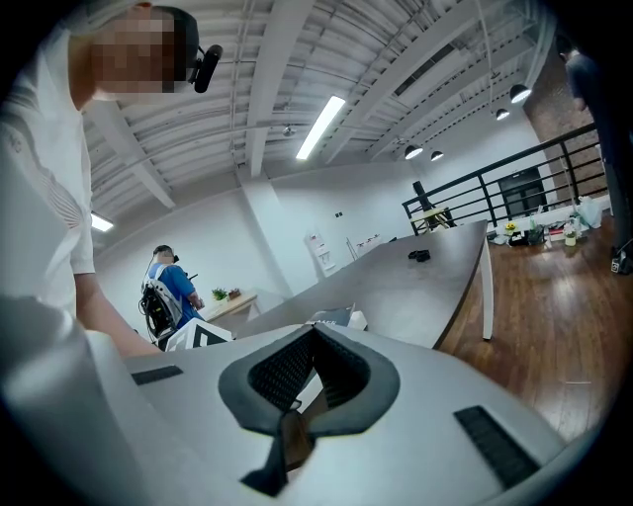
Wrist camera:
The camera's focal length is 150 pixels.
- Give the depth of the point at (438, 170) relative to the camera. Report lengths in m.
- The depth is 4.25 meters.
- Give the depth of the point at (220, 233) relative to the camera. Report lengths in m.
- The depth is 2.44 meters.
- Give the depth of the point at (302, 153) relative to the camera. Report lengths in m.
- The depth is 2.19 meters.
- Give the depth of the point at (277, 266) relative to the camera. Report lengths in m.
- The depth is 2.81 meters.
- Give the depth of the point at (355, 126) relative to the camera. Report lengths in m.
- The depth is 2.36 meters.
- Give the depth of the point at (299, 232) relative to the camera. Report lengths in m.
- The depth is 3.07 meters.
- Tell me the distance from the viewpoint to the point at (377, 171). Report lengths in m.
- It's roughly 4.40 meters from the lens.
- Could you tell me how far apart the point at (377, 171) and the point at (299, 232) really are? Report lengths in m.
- Approximately 3.53 meters.
